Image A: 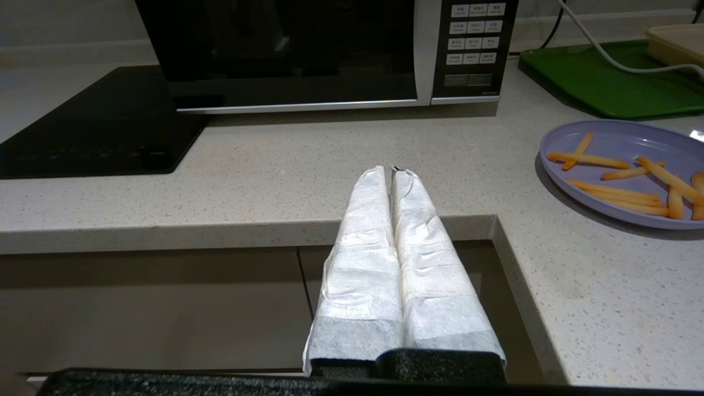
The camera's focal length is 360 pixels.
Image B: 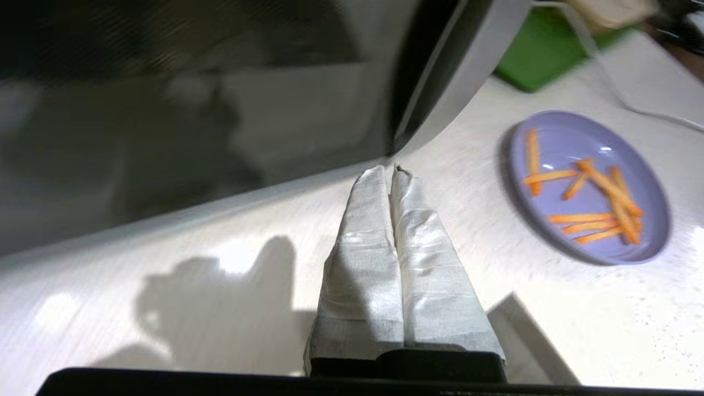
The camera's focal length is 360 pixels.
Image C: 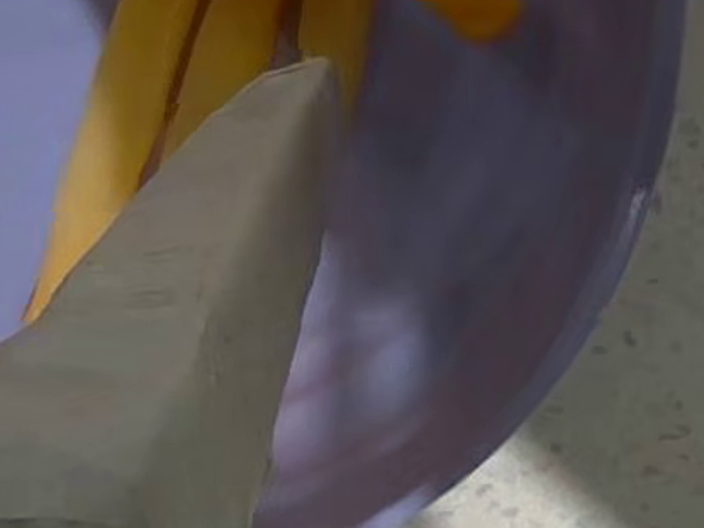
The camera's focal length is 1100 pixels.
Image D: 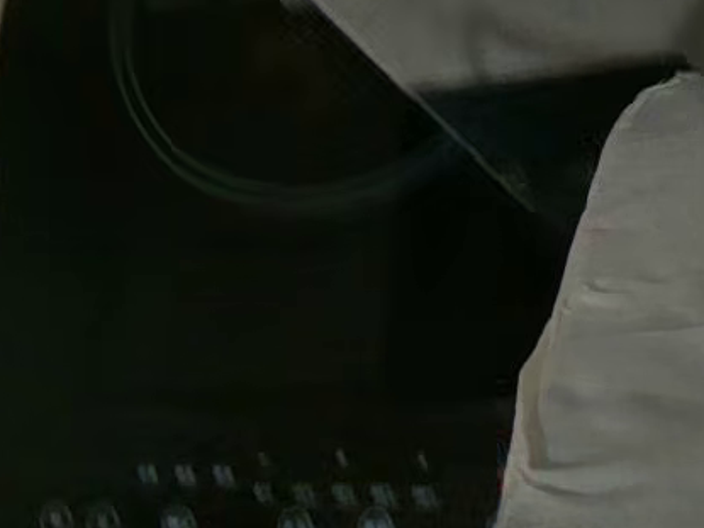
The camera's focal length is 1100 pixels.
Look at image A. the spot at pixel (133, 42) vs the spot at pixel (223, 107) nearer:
The spot at pixel (223, 107).
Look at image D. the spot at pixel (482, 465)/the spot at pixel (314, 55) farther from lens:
The spot at pixel (314, 55).
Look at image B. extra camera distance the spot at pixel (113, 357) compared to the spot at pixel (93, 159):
4.1 centimetres.
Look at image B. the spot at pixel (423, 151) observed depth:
36.4 centimetres.
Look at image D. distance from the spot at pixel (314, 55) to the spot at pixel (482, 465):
17.4 centimetres.
